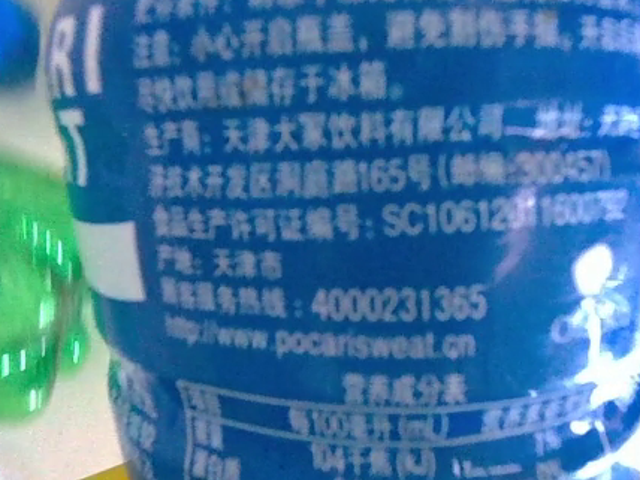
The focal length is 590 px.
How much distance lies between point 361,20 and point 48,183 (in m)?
0.113

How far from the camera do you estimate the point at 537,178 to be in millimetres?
49

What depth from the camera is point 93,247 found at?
0.205ft

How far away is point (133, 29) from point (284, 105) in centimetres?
1.6

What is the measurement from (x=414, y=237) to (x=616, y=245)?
2.0cm

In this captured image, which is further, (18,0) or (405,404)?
(18,0)

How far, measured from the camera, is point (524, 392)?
5.1 centimetres

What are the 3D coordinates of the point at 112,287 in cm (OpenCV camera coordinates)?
(-2.1, 0.5, 6.1)

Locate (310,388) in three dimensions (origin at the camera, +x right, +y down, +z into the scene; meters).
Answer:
(-0.001, 0.013, 0.051)

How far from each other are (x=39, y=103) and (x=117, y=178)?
0.469 feet

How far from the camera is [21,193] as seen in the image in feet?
0.441

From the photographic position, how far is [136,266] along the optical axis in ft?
0.191

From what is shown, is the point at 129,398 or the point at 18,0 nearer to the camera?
the point at 129,398

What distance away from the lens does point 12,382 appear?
0.133m

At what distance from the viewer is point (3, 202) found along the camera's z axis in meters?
0.132

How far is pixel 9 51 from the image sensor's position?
15.4cm

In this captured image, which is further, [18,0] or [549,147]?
[18,0]

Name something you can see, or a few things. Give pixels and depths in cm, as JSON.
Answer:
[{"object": "blue-labelled bottle", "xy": [374, 247], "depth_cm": 4.9}]
